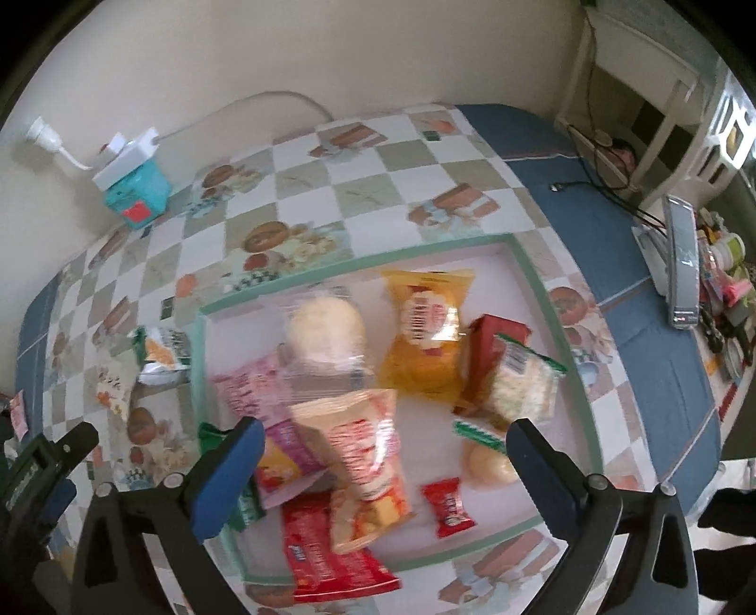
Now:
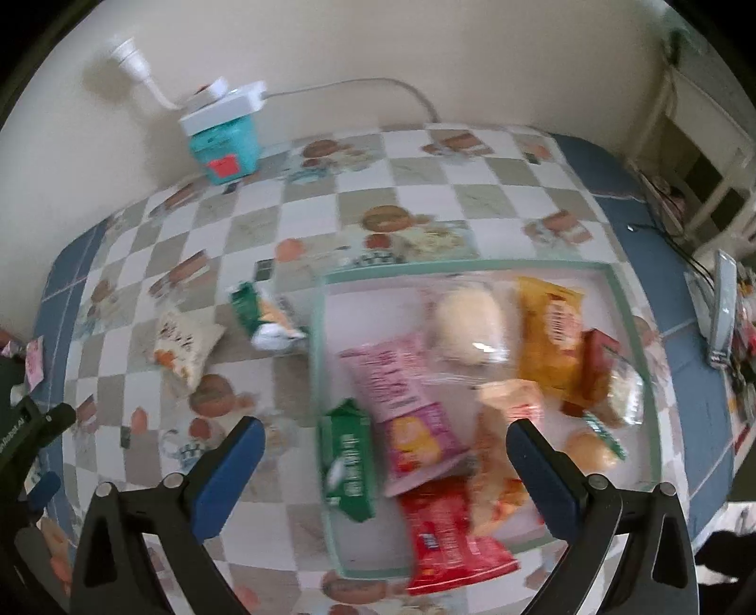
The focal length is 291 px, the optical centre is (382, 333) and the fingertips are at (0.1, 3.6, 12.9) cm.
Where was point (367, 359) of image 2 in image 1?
[230, 383]
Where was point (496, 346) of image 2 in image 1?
[344, 356]
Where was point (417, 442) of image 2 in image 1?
[273, 459]
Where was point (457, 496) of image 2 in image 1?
[322, 511]
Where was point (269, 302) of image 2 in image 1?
[156, 342]
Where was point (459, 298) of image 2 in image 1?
[300, 312]
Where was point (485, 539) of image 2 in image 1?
[355, 555]
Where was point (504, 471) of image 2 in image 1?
[354, 490]
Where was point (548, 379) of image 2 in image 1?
[417, 384]
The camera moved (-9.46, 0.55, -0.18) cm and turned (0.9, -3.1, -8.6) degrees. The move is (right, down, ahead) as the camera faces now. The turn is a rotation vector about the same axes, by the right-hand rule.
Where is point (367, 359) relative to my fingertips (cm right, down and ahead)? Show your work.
Same point in image 1: (230, 383)
Lens distortion: too large to triangulate
Estimated depth ≈ 19.6 cm
Right of the camera = (x - centre x) · depth / focal length = (367 - 382) · 19.6 / 291 = -1.0 cm
Down from the camera = (y - centre y) · depth / focal length = (359 - 333) · 19.6 / 291 = 1.8 cm
Offset = (right, down, depth) - fingertips = (-1.0, 1.8, 19.6) - (0.1, 3.6, 12.9) = (-1.1, -1.8, 6.7) cm
Would closing now pinch that exact spot? no
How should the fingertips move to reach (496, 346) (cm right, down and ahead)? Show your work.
Same point in image 1: (344, 356)
Lens distortion: small
Without the rotation = (344, 356) rotated by (-0.9, 3.1, 8.6) degrees = (356, 356)
Parallax in x = 356 - 496 = -140 px
Pixels from centre = 356 - 382 = -26 px
Depth = (focal length · move right - pixels from centre · move ahead) / parallax = (291 · (-9.46) - (-26) · (-0.18)) / (-140) = (-2752.86 - 4.68) / (-140) = -2757.54 / (-140) = 19.7 cm
Right of the camera ≈ 8.1 cm
Down from the camera ≈ 1.0 cm
Offset = (right, down, depth) - fingertips = (8.1, 1.0, 19.7) - (0.1, 3.6, 12.9) = (8.0, -2.6, 6.8) cm
Would closing now pinch that exact spot? no
